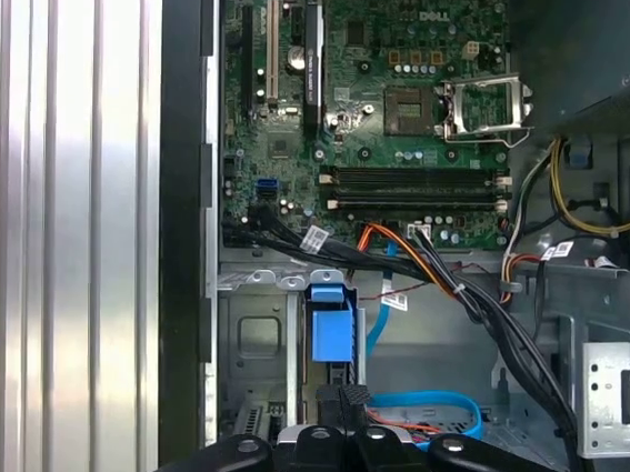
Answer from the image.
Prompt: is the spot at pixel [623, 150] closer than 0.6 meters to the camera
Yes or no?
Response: Yes.

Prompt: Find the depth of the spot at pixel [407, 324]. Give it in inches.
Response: 15.4 inches, roughly.

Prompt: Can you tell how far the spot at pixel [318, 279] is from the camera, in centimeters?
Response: It's roughly 22.9 centimeters from the lens.

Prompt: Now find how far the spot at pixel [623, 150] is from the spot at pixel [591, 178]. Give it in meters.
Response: Roughly 0.035 meters.

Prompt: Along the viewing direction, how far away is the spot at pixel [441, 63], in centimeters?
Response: Around 37.7 centimeters.

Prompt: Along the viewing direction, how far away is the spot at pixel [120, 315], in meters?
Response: That's 0.377 meters.

